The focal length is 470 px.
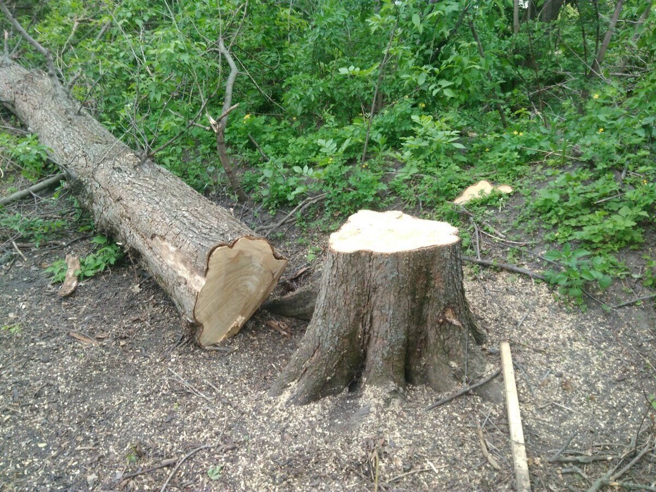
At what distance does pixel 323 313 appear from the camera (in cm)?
254

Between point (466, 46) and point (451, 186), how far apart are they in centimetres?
132

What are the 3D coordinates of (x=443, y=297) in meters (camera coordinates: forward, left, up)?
(2.42, -0.59, -0.26)

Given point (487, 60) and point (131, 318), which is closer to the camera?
point (131, 318)

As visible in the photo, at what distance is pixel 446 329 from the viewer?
2.48 meters

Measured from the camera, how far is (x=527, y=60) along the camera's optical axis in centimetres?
600

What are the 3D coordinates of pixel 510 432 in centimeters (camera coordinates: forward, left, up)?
(224, -87, -89)

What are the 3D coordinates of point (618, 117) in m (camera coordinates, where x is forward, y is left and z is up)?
(3.72, -2.30, 1.02)

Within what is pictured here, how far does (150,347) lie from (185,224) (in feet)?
2.81

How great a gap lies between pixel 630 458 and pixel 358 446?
124cm

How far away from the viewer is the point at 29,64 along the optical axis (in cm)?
673

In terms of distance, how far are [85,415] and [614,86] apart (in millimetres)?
4572

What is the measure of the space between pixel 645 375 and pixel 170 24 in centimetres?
540

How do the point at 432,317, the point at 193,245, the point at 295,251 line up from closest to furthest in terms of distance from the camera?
the point at 432,317, the point at 193,245, the point at 295,251

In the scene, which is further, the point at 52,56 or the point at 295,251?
the point at 52,56

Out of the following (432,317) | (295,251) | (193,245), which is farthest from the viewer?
(295,251)

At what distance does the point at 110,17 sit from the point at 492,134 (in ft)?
13.6

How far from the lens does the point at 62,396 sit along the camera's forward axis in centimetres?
273

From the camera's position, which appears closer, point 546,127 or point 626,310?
point 626,310

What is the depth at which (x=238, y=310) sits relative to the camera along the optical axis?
3.10 meters

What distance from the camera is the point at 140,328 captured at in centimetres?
330

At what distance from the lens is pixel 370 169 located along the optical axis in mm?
4250

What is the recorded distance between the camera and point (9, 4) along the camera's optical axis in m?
7.45
